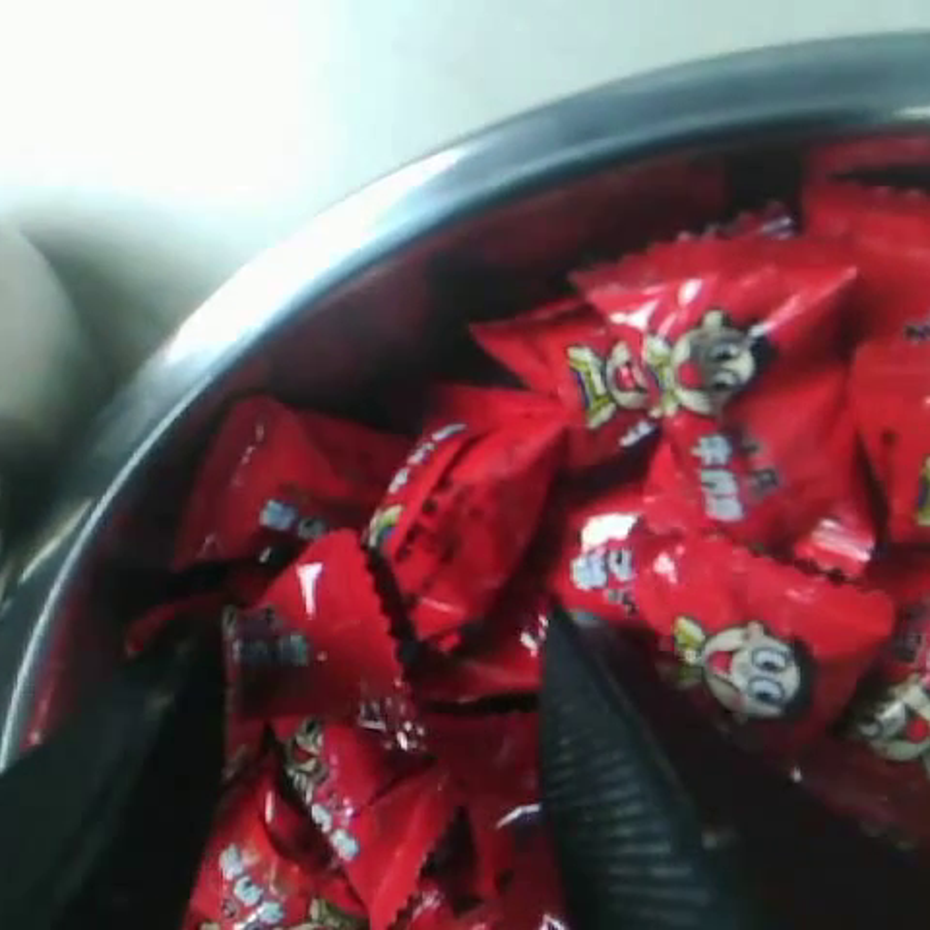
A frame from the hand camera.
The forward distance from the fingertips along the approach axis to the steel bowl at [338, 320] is 1.1 cm.
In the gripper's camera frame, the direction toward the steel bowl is up.
